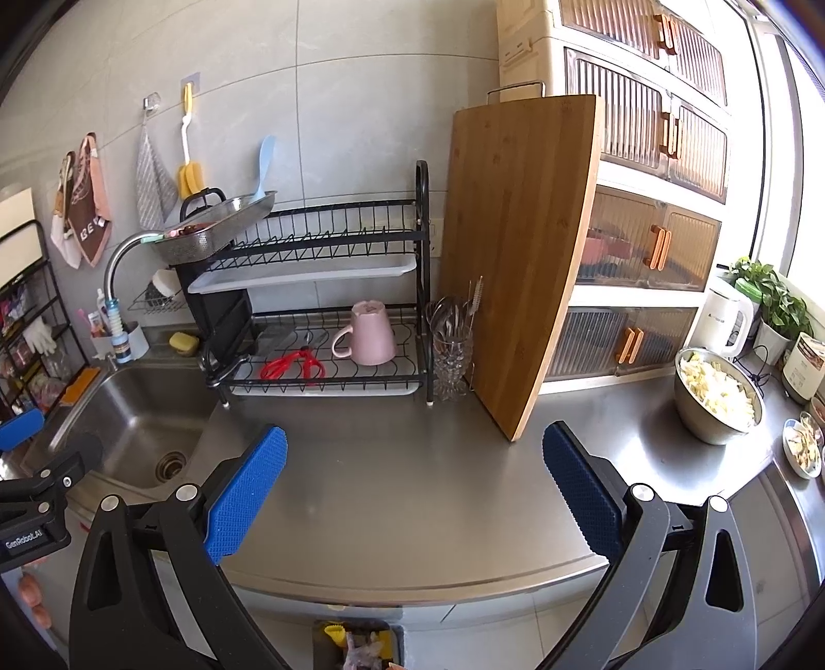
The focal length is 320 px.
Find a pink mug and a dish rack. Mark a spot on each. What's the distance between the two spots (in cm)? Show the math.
Pink mug: pixel (374, 338), depth ≈ 56.8 cm
Dish rack: pixel (374, 217), depth ≈ 62.4 cm
Offset in the image plane ≈ 25.1 cm
Depth offset = 62.4 - 56.8 = 5.6 cm
Distance = √(offset in the image plane² + depth offset²) = √(25.1² + 5.6²) = 25.7 cm
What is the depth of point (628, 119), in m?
0.297
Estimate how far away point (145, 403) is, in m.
0.728
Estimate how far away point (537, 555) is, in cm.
31.2
